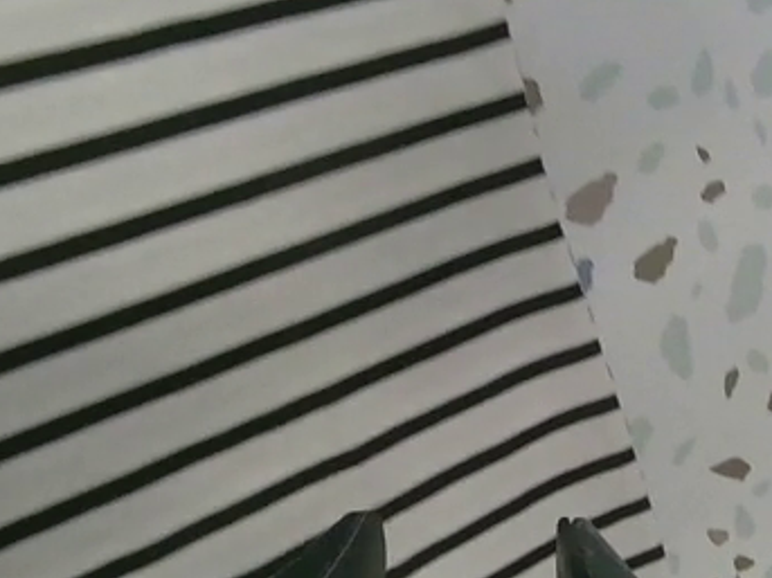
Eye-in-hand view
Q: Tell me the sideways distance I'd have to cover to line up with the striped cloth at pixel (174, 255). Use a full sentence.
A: The TCP must translate sideways to align with the striped cloth at pixel (174, 255), by 0.072 metres left.
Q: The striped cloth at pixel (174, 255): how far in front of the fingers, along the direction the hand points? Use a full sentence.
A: The forward distance from the fingertips along the gripper's axis to the striped cloth at pixel (174, 255) is 0.081 metres.
